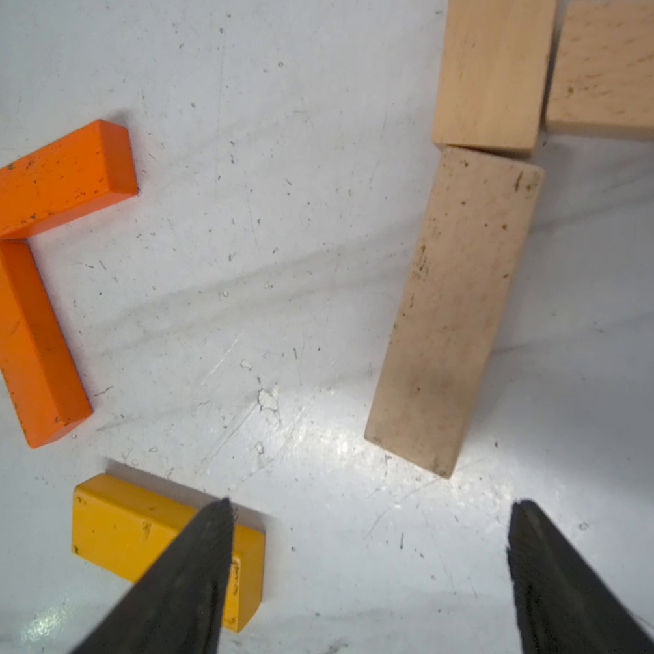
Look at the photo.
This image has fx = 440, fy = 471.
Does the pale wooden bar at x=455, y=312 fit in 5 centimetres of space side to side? yes
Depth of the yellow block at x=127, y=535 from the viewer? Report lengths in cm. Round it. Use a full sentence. From where the picture was taken, the yellow block at x=127, y=535 is about 18 centimetres away.
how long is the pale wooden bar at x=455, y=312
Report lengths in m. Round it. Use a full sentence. Along its longest axis, the pale wooden bar at x=455, y=312 measures 0.09 metres.
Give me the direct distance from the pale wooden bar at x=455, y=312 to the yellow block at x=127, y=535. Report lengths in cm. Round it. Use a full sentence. distance from the pale wooden bar at x=455, y=312 to the yellow block at x=127, y=535 is roughly 16 centimetres
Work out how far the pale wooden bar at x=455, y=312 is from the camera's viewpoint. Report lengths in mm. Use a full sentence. Measured from the camera, the pale wooden bar at x=455, y=312 is 127 millimetres away.
